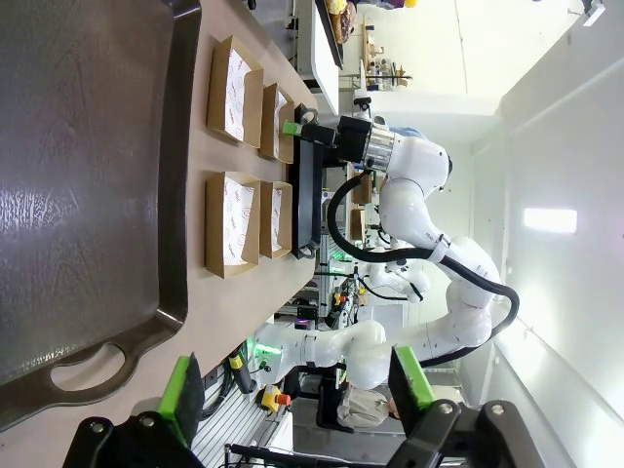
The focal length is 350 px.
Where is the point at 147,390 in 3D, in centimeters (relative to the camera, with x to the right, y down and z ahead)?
(-17.5, 16.2, 32.5)

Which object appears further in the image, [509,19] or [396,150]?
[509,19]

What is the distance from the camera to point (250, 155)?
592 mm

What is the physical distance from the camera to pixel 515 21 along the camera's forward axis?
3.440 metres

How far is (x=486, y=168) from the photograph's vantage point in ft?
14.221

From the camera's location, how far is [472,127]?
13.708 feet

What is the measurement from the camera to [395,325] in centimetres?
262.3

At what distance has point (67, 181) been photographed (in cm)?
22.5

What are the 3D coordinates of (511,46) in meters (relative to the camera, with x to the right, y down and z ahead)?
(2.588, -2.494, 3.563)

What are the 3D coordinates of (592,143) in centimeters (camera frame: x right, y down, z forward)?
(206.7, -70.1, 193.7)

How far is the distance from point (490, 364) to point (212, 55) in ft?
14.060

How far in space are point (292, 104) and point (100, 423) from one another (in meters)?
0.861

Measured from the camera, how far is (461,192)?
181.04 inches

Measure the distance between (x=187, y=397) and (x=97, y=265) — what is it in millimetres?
214

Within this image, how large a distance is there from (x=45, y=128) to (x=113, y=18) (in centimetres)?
12.8

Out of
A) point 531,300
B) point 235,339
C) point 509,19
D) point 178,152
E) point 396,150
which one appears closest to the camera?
point 178,152

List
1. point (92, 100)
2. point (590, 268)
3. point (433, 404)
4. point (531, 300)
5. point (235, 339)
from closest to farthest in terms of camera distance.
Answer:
point (433, 404), point (92, 100), point (235, 339), point (590, 268), point (531, 300)

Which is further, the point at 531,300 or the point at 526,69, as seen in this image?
the point at 526,69

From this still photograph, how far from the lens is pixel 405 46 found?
4.117 meters

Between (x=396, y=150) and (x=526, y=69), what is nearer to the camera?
(x=396, y=150)

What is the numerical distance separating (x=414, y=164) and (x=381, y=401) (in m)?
2.933

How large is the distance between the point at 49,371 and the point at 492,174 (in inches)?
186.95

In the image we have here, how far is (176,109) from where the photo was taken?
345mm
